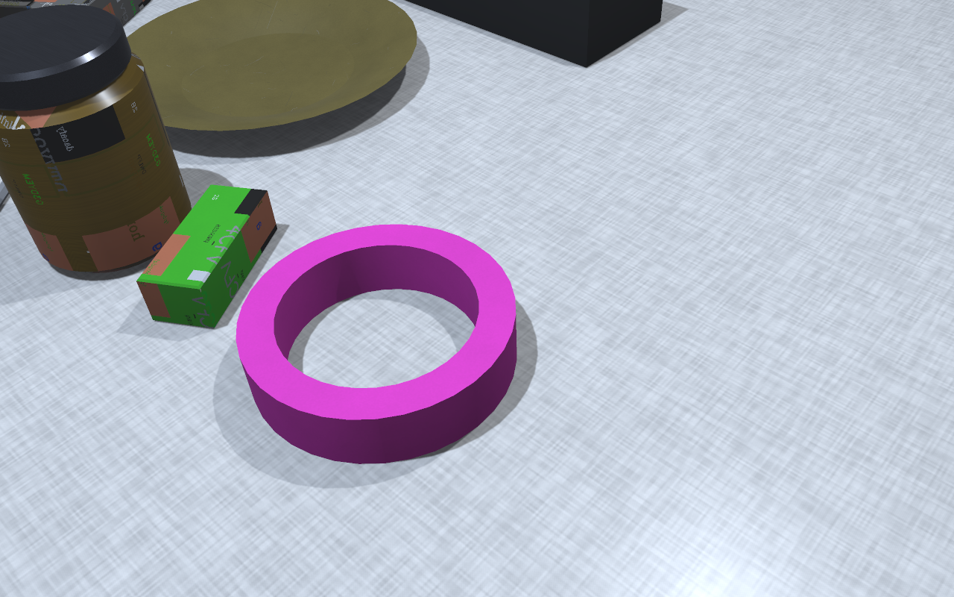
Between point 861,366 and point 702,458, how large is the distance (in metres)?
0.077

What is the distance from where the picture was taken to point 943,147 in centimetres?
41.5

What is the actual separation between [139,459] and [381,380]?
3.52 inches

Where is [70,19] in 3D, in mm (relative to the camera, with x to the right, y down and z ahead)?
(-163, -112, 340)

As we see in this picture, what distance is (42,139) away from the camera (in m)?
0.321

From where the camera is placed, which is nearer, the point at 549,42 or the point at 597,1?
the point at 597,1

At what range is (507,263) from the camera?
36.7 cm

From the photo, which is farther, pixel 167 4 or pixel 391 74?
pixel 167 4

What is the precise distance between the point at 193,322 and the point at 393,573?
0.143 m

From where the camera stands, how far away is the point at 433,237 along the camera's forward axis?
1.126 ft

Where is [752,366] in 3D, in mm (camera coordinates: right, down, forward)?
(103, 25, 317)

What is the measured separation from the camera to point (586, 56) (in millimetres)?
484

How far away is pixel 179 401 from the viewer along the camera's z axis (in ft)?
1.041

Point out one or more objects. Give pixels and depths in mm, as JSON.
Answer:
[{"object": "jar", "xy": [85, 141], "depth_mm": 328}, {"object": "plate", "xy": [269, 59], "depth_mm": 508}]

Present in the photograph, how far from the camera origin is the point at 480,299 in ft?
1.034

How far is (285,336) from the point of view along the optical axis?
328mm

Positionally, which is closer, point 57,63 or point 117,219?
point 57,63

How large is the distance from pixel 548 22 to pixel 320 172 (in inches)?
6.61
